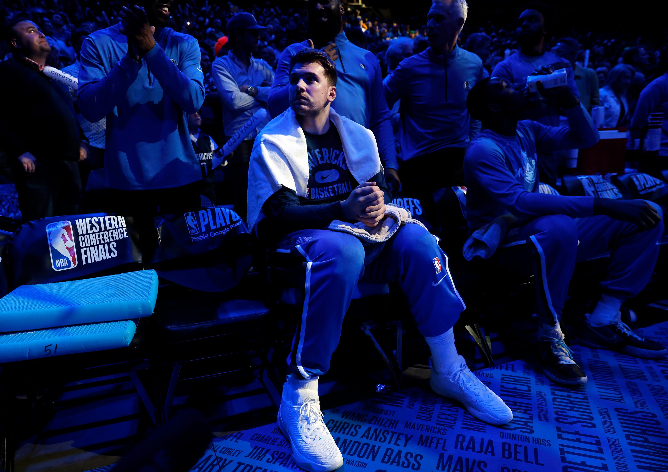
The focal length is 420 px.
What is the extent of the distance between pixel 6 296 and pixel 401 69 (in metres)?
2.61

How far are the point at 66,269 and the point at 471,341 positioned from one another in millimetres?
2227

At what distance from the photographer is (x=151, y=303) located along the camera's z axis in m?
1.54

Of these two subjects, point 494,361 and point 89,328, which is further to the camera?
point 494,361

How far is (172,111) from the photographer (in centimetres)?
221

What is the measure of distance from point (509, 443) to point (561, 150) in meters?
1.88

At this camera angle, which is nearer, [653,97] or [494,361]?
[494,361]

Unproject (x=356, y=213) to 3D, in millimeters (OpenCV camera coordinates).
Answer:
(91, -94, 1726)

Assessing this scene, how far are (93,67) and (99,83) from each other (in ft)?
0.87

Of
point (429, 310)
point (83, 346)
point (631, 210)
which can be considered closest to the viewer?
point (83, 346)

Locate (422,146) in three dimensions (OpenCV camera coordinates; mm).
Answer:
(623, -629, 2980)

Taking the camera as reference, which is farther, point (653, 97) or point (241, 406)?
point (653, 97)

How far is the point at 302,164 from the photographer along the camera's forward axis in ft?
6.32

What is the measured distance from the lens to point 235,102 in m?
3.35

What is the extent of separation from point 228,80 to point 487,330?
2642mm

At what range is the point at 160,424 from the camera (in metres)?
1.75

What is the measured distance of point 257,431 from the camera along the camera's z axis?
1.74 m

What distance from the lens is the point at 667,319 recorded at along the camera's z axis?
2.79 m

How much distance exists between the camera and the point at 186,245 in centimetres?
214

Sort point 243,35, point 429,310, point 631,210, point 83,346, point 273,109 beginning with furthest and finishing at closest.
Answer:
1. point 243,35
2. point 273,109
3. point 631,210
4. point 429,310
5. point 83,346

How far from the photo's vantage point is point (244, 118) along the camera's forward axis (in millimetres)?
3441

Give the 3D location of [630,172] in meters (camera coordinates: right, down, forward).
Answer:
(2.30, -0.49, 3.30)

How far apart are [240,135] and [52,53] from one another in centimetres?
269
